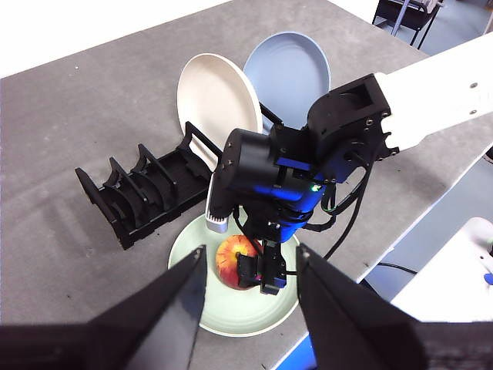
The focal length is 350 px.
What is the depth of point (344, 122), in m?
0.28
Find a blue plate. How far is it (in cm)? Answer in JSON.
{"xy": [286, 68], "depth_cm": 65.1}
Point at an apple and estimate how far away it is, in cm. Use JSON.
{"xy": [236, 244], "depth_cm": 46.2}
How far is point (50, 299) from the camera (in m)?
0.48
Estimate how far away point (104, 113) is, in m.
0.70
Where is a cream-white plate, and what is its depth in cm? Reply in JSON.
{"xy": [233, 312], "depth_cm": 48.8}
